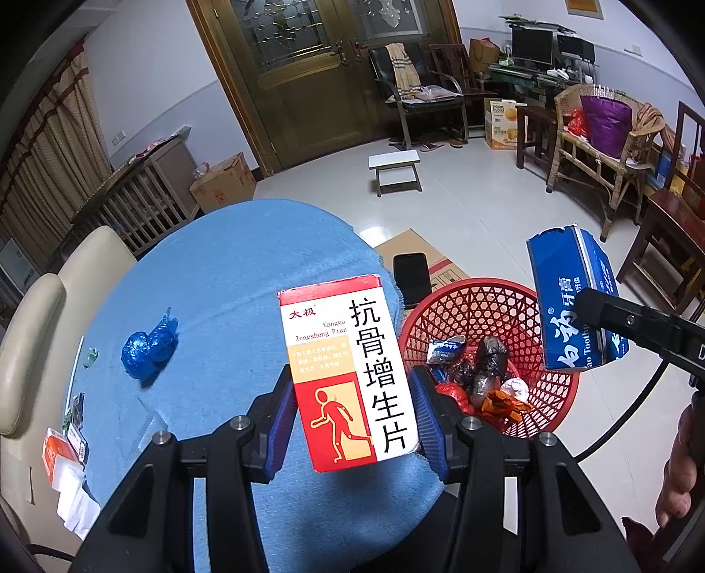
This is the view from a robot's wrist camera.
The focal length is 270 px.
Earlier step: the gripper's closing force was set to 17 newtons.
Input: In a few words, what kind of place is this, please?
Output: A home living room
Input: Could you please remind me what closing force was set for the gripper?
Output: The gripper's closing force was set to 17 newtons.
Input: Find the real distance, not the image one, between the black phone at pixel 412,277 and the blue-clothed table at pixel 211,282. Tell me briefly.
Output: Close to 382 mm.
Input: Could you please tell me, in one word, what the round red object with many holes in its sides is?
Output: Basket
Input: 160 mm: is the red basket at pixel 480,303 farther than that from the camera? Write 1 for yes and 0 for no.
Output: 1
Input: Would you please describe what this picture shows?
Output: A black gripper holds a red and white box with Chinese writing in a living room, while a second gripper on the right holds a blue box near a red container of small wrapped items.
Input: Depth-wise, which is further back, the small white stool at pixel 394,169 or the flat cardboard box at pixel 408,242? Answer in a sentence.
Output: The small white stool sits farther back.
Input: The blue-clothed table at pixel 211,282 is how far from the camera? Tell me briefly.
Output: Roughly 427 mm from the viewpoint.
